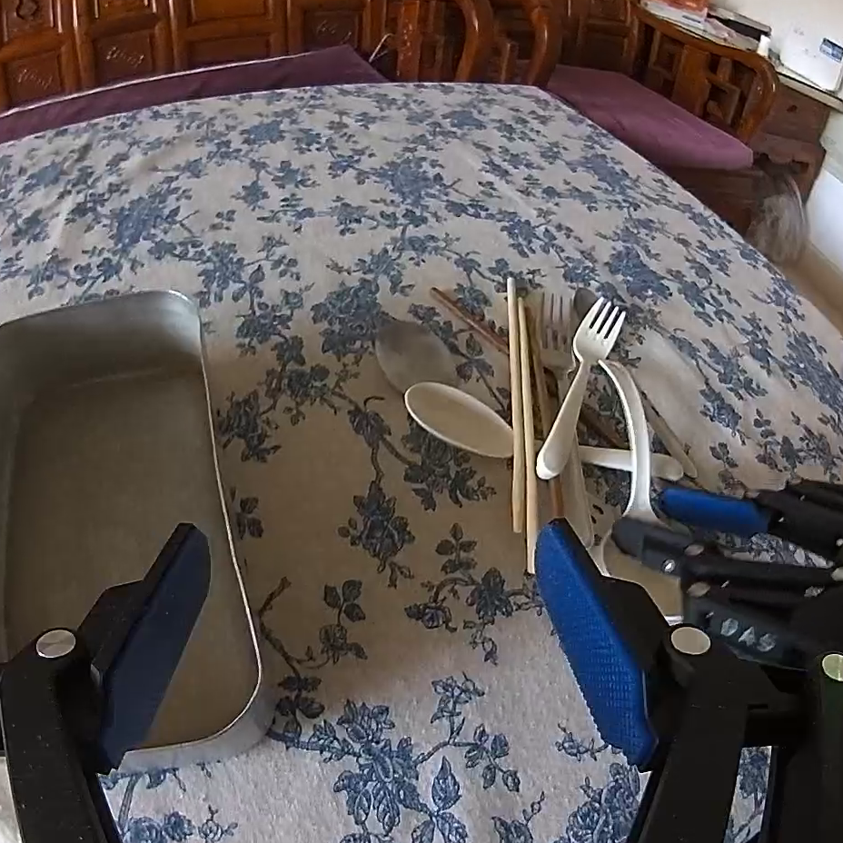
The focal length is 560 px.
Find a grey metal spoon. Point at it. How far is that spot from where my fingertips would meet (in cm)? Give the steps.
Where the fingertips would meet: at (373, 532), depth ≈ 13.1 cm
Grey metal spoon: at (412, 355), depth ≈ 30.9 cm
Forward = object depth − fingertip depth = 30.9 − 13.1 = 17.8 cm
Right of the fingertips ≈ 2.2 cm
Down from the fingertips ≈ -5.2 cm
Total distance = √(forward² + right² + down²) = √(17.8² + 2.2² + (-5.2)²) = 18.7 cm
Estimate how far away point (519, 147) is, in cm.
55.0
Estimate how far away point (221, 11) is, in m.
1.02
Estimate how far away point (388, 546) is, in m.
0.24
